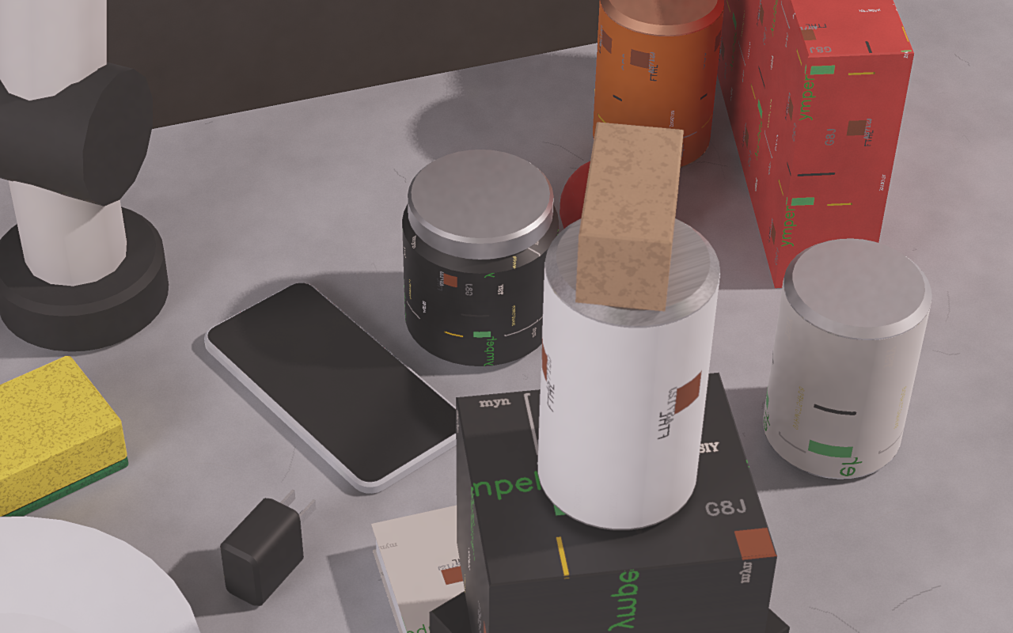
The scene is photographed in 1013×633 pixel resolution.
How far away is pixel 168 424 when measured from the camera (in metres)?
1.063

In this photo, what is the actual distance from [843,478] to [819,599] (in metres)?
0.080

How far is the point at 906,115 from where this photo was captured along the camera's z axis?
4.168ft

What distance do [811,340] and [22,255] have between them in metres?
0.444

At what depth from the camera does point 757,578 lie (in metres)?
0.805

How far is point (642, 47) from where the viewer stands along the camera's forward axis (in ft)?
3.799

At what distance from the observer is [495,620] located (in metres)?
0.799

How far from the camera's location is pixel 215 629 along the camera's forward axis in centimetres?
96.3

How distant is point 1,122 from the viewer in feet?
3.331

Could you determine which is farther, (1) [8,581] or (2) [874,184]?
(2) [874,184]

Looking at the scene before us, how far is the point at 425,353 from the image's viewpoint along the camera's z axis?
1.105m

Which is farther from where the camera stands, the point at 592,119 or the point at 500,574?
the point at 592,119

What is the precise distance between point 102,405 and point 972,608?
17.84 inches

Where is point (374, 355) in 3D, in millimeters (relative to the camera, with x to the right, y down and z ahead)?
(-73, 22, 1092)

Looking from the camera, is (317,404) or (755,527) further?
(317,404)

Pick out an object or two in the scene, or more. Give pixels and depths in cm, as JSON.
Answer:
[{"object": "can", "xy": [659, 67], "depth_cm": 116.5}, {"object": "box", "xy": [598, 567], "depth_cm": 79.0}]

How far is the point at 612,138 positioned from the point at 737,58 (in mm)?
505

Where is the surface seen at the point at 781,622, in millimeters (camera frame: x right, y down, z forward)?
(125, 139, 896)
